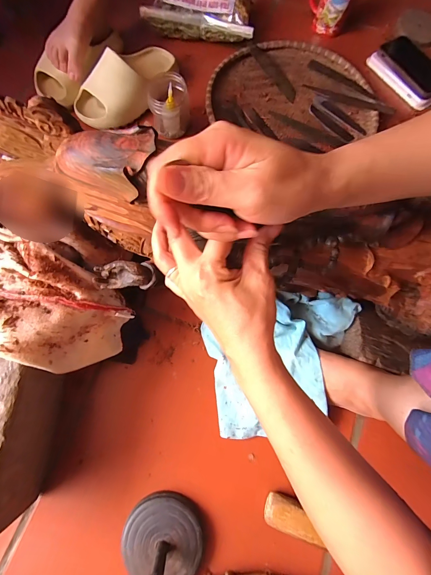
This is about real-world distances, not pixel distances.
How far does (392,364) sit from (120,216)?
1.324ft

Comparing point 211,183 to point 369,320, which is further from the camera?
point 369,320

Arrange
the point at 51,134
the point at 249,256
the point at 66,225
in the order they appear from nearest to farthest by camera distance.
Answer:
the point at 249,256
the point at 51,134
the point at 66,225

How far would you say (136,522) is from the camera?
374 mm

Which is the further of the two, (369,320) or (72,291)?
(369,320)

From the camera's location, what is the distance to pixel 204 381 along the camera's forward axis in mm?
452

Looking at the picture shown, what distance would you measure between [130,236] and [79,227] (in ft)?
0.304

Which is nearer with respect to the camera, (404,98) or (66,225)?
(66,225)

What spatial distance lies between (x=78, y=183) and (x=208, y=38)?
1.898 ft

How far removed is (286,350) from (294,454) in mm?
226

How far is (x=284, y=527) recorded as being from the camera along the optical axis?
1.249 feet

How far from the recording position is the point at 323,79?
0.631 metres

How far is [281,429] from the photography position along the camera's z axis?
0.732 feet

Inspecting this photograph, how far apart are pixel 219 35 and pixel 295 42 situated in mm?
167

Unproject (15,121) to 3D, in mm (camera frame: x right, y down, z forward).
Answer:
(-211, -175, 287)

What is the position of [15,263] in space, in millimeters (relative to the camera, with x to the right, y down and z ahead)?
(-238, -28, 321)

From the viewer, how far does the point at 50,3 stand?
654mm

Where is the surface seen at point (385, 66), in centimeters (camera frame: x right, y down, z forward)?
(36.1, -47.3, 64.0)

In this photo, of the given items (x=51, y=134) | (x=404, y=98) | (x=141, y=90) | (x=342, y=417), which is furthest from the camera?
(x=404, y=98)

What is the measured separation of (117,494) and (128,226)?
14.77 inches

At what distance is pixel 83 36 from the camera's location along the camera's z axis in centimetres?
51.9

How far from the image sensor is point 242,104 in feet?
1.990

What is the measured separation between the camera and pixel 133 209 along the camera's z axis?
294mm
